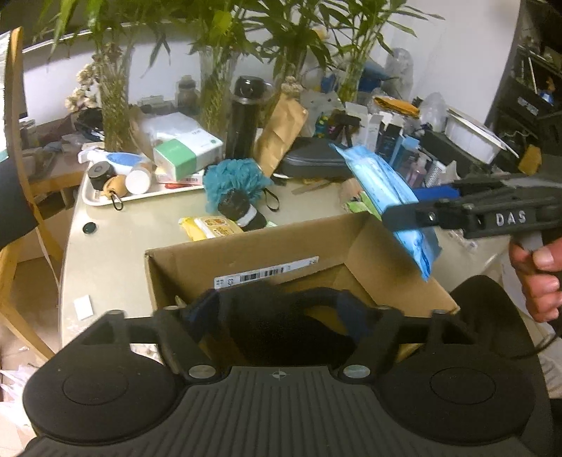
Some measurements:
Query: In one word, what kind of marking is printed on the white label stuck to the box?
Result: Barcode
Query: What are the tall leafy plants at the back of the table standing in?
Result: Clear glass vases
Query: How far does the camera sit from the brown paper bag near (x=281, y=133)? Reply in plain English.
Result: Somewhere near 593 millimetres.
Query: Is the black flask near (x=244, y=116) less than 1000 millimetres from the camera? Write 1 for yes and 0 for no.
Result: 1
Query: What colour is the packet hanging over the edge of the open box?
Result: The packet is light blue.
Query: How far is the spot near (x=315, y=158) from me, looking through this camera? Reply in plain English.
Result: 590 millimetres, roughly.
